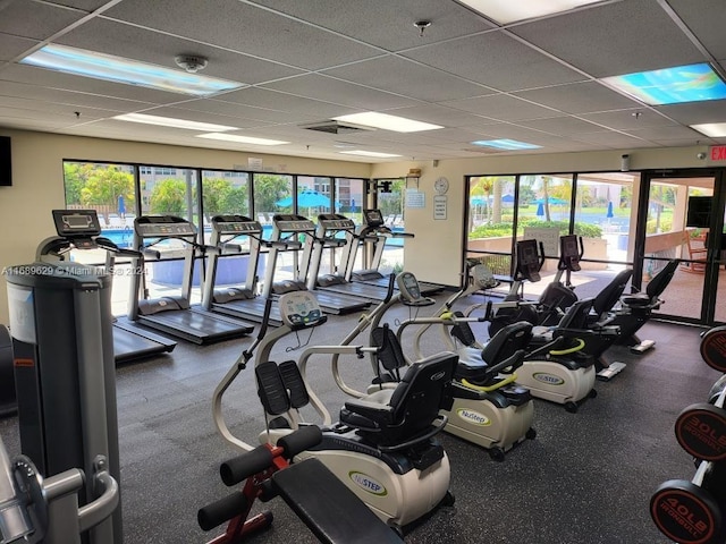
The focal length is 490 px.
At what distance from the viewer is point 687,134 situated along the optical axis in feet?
18.3

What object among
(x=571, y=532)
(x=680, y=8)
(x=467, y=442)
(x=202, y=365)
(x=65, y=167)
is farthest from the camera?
(x=65, y=167)

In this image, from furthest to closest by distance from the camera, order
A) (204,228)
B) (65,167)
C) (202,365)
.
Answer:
1. (204,228)
2. (65,167)
3. (202,365)

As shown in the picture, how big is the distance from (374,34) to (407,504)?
2383 millimetres

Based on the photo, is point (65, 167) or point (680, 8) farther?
point (65, 167)

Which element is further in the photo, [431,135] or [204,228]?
[204,228]

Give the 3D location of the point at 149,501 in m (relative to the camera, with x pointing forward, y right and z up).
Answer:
(2.80, -1.23, -1.32)

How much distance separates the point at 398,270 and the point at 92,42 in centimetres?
847

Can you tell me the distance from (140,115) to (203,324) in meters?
2.64

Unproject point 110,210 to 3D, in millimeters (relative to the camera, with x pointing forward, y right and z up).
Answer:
(7117, -3682, 902)

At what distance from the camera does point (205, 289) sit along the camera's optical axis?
720 cm

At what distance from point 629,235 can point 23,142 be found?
847 cm

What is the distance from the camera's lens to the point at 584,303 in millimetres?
4270

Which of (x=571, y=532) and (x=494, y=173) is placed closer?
(x=571, y=532)

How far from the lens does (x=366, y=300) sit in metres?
7.99

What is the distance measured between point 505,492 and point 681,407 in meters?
2.31

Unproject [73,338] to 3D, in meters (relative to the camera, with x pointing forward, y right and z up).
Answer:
(1.88, -1.12, -0.26)

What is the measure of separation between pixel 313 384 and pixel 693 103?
4047mm

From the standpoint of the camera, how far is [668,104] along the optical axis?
13.3 feet

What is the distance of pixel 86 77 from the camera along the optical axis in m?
3.44

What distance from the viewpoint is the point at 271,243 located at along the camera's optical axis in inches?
293

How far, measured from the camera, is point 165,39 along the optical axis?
2592 millimetres

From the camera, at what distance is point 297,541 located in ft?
8.14
